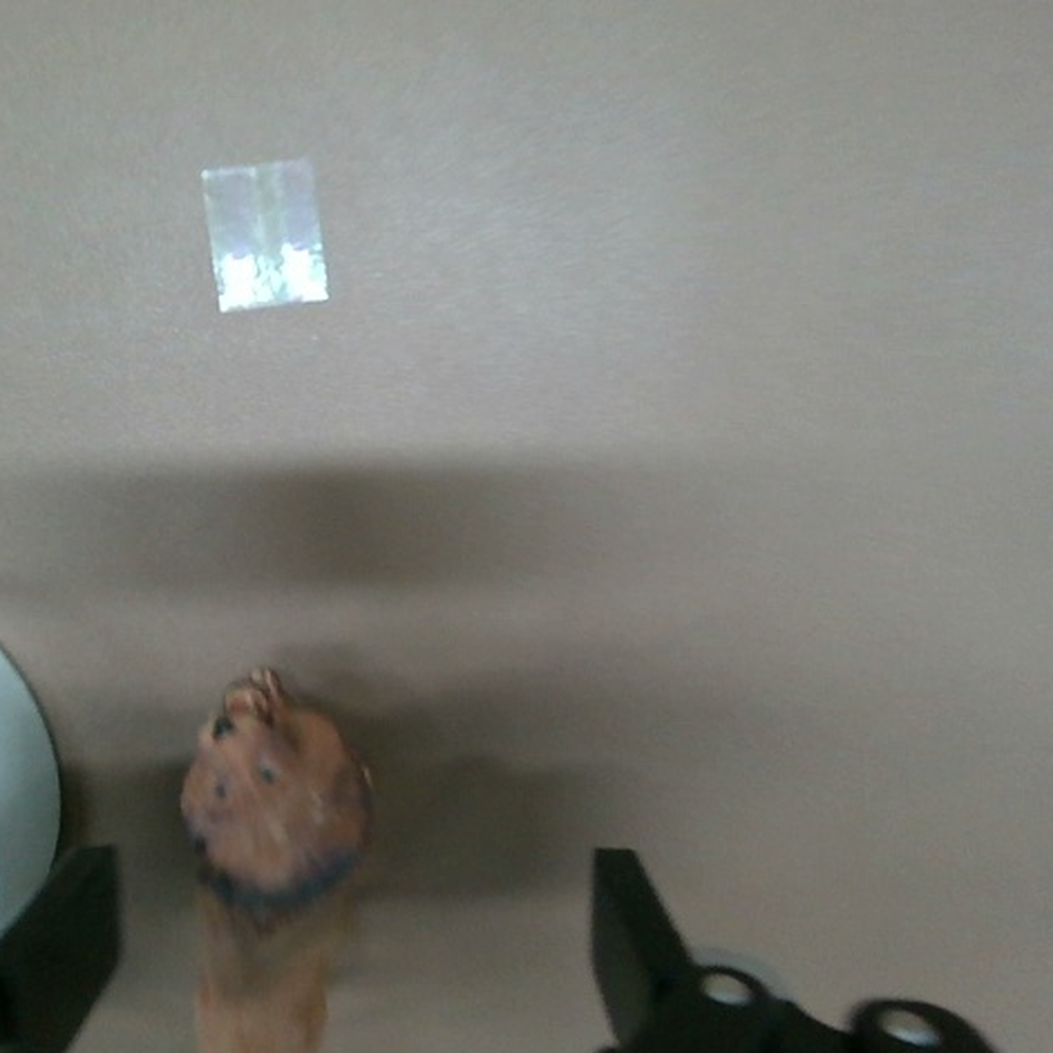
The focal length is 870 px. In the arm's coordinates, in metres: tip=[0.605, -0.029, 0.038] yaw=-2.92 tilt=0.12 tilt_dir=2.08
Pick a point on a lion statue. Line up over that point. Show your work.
Lion statue: pixel (273, 817)
Spot straight below the gripper: (357, 874)
Error right in the picture ≈ -0.012 m
Error up in the picture ≈ 0.025 m
Picture right, in the arm's axes = (cos(yaw), sin(yaw)) = (cos(-2.92), sin(-2.92)) = (-0.976, -0.220)
Picture up, in the arm's axes = (-sin(yaw), cos(yaw)) = (0.220, -0.976)
Move = error right · picture right + error up · picture up = -0.012 · (-0.976, -0.220) + 0.025 · (0.220, -0.976) = (0.017, -0.022) m
Goal = tip + move = (0.605, -0.029) + (0.017, -0.022) = (0.622, -0.051) m
Length of the move = √(0.017² + (-0.022)²) = 0.028 m
Lined up to begin with (within 0.02 m)? 0.028 ≥ 0.02, so no
